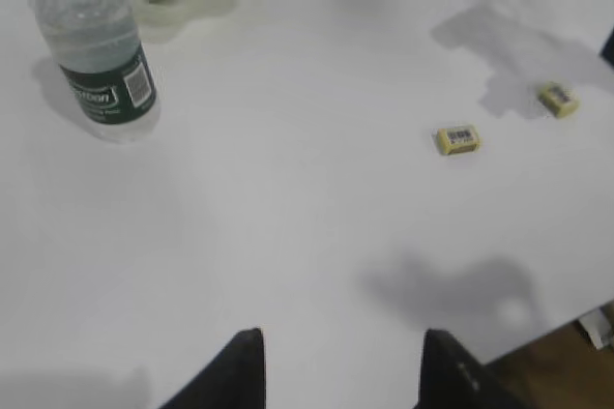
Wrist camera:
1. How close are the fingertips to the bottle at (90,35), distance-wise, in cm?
30.8 cm in a straight line.
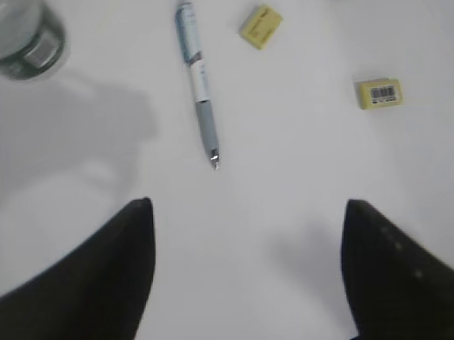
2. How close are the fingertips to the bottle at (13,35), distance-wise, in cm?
19.7 cm in a straight line.
